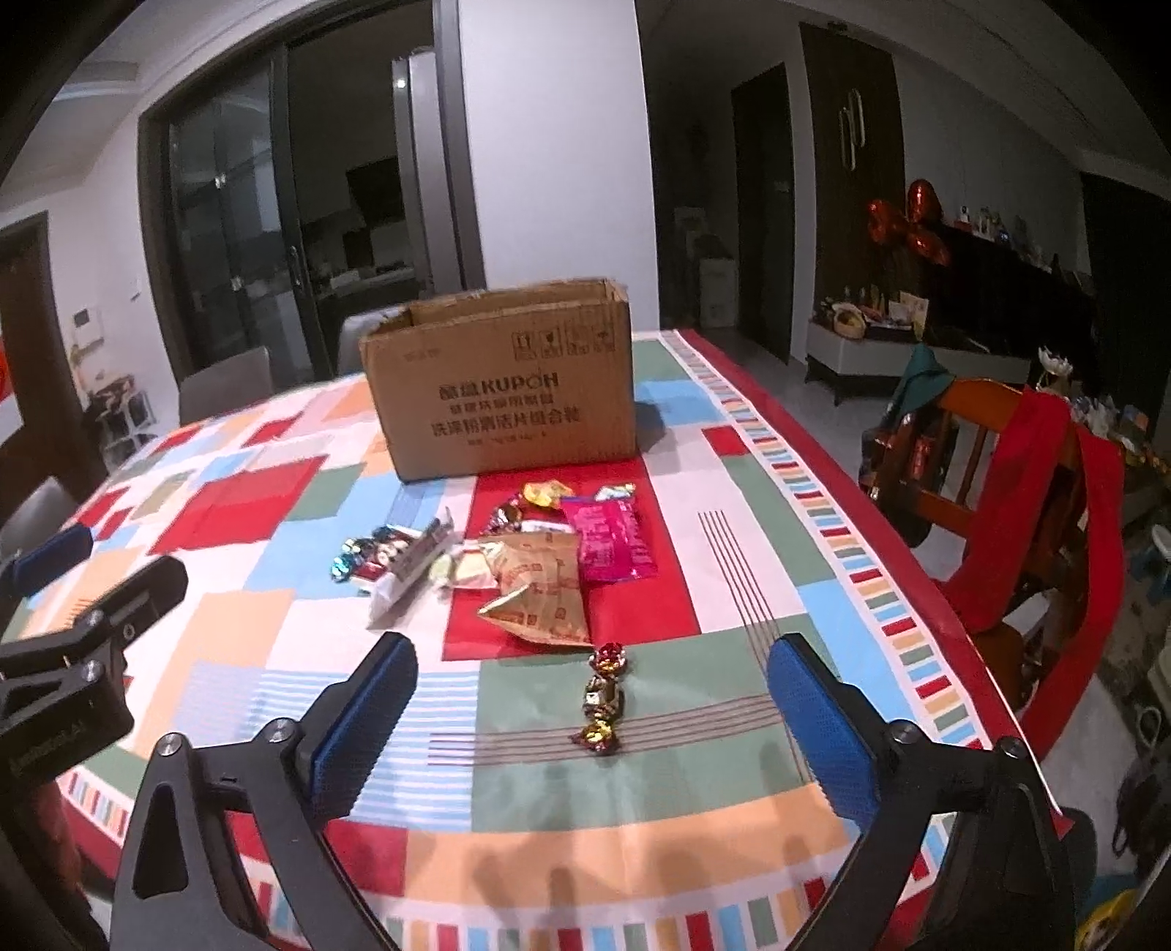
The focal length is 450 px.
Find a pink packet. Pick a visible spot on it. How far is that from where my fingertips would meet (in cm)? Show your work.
Where the fingertips would meet: at (595, 628), depth ≈ 12.9 cm
Pink packet: at (612, 553), depth ≈ 29.4 cm
Forward = object depth - fingertip depth = 29.4 - 12.9 = 16.5 cm
Right of the fingertips ≈ 1.2 cm
Down from the fingertips ≈ -0.4 cm
Total distance = √(forward² + right² + down²) = √(16.5² + 1.2² + (-0.4)²) = 16.5 cm
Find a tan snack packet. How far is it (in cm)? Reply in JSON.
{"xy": [539, 606], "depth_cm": 24.4}
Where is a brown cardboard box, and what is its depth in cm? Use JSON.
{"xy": [481, 381], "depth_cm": 35.8}
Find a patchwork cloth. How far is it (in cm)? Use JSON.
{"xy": [485, 833], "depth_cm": 16.4}
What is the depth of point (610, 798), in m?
0.177
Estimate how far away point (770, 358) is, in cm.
278.7
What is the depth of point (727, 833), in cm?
15.5
